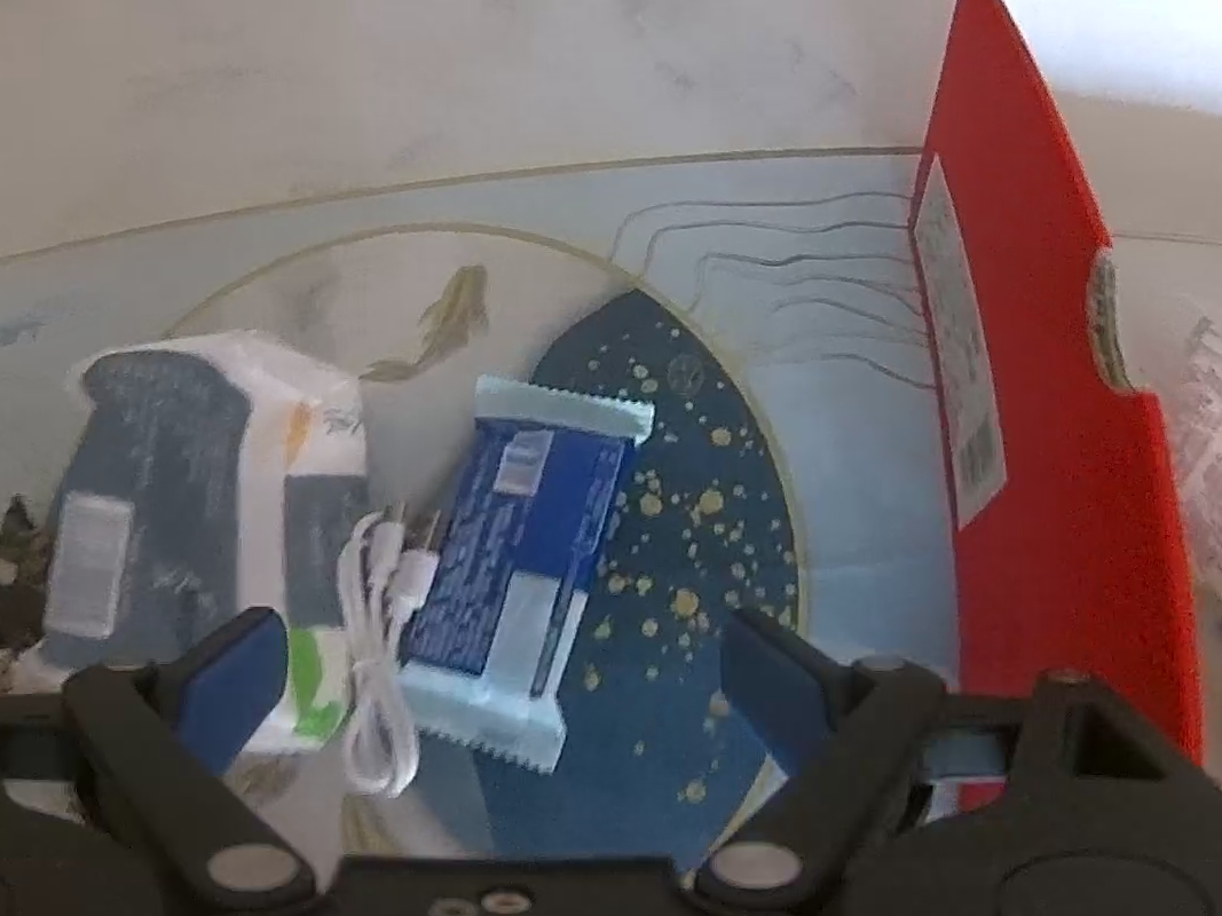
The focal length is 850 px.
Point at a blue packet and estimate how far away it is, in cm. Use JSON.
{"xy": [485, 650], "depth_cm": 19.5}
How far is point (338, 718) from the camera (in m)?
0.19
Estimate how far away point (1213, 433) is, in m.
0.17
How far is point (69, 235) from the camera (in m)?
0.28
